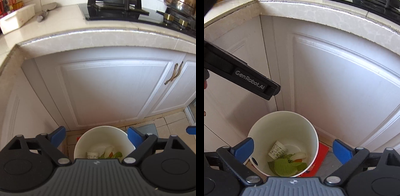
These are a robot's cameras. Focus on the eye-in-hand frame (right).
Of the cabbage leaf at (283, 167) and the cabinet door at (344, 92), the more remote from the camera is the cabbage leaf.
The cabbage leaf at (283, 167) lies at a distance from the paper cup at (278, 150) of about 0.086 m.
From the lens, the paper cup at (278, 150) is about 0.613 m away.
